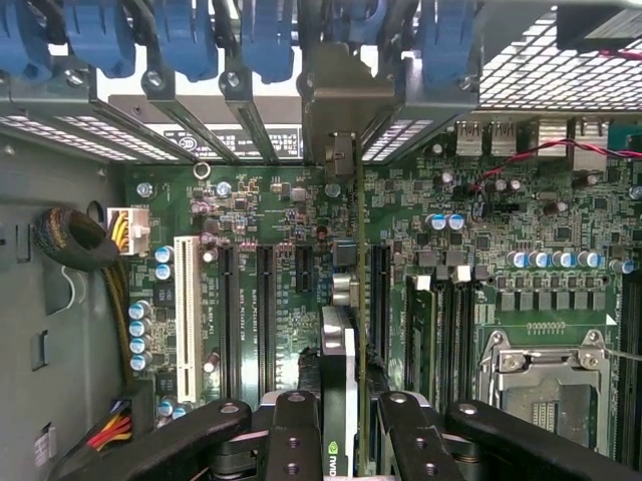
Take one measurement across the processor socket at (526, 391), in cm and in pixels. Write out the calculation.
True size ~ 7.7 cm
Endpoints: (477, 391), (609, 392)
Apparent size = sqrt((609 - 477)**2 + (392 - 391)**2) = 132 px
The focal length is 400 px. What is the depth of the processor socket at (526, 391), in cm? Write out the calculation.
Depth = focal length * true size / apparent size = 400 * 7.7 / 132 = 23.3 cm
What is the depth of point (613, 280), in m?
0.221
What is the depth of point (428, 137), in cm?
14.8
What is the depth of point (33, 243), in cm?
15.0
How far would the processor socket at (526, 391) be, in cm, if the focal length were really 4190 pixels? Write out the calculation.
Depth = focal length * true size / apparent size = 4190 * 7.7 / 132 = 244.4 cm
